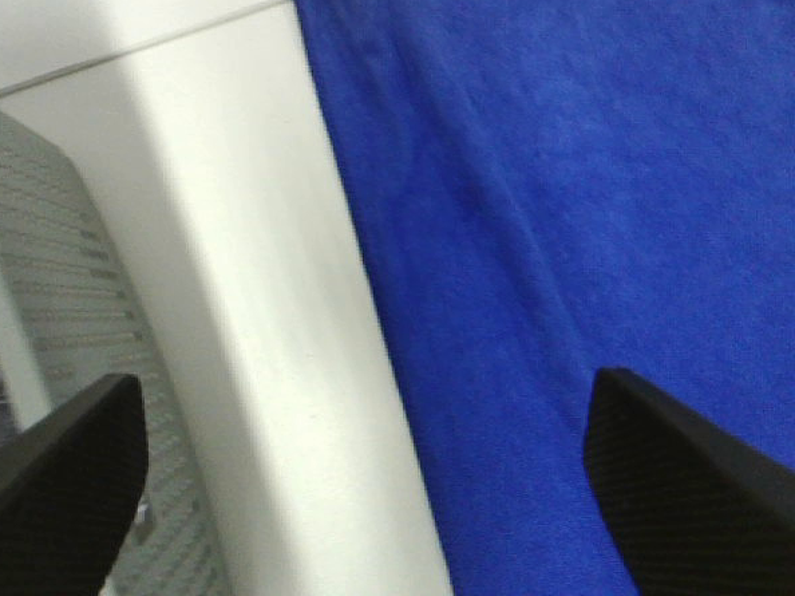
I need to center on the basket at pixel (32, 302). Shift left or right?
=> Left, no doubt.
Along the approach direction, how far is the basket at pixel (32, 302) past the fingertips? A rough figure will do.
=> About 4 in along the axis.
